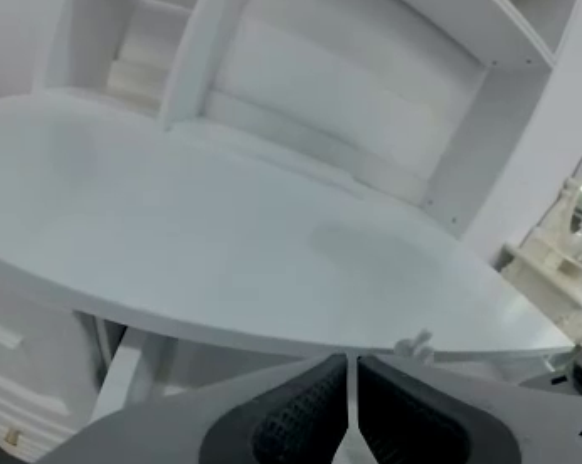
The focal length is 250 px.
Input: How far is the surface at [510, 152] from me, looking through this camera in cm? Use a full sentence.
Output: Measured from the camera, the surface at [510, 152] is 44.5 centimeters away.
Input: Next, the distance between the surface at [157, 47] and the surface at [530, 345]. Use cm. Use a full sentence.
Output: The distance of the surface at [157, 47] from the surface at [530, 345] is about 88.9 centimeters.
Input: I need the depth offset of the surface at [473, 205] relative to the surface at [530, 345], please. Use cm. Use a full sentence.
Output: The front-to-back separation from the surface at [530, 345] back to the surface at [473, 205] is 32.4 centimeters.
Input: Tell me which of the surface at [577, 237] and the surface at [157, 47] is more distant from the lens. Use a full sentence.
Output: Comparing the surface at [577, 237] with the surface at [157, 47], the object at greater depth is the surface at [577, 237].
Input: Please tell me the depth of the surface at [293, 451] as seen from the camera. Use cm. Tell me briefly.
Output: The surface at [293, 451] sits 6.9 centimeters from the camera.
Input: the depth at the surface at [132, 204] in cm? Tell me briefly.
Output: The depth of the surface at [132, 204] is 20.1 centimeters.
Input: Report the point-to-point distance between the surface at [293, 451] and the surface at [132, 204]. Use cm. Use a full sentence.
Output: The vector from the surface at [293, 451] to the surface at [132, 204] has a length of 20.8 centimeters.
